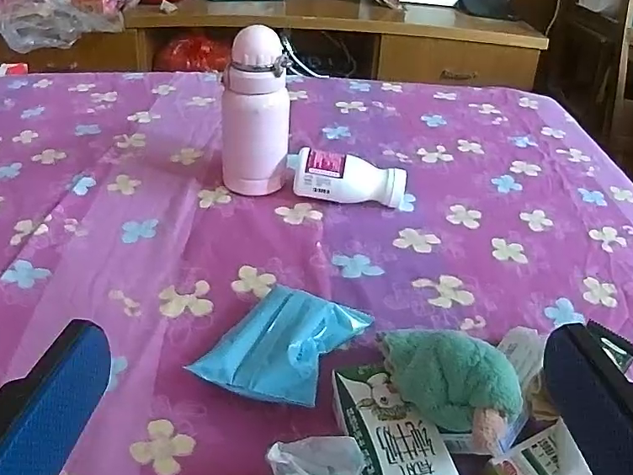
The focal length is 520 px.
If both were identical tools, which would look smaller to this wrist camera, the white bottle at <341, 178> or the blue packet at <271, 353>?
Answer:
The white bottle
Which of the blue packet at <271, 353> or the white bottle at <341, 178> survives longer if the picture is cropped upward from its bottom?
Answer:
The white bottle
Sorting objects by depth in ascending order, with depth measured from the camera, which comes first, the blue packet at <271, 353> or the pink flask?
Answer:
The blue packet
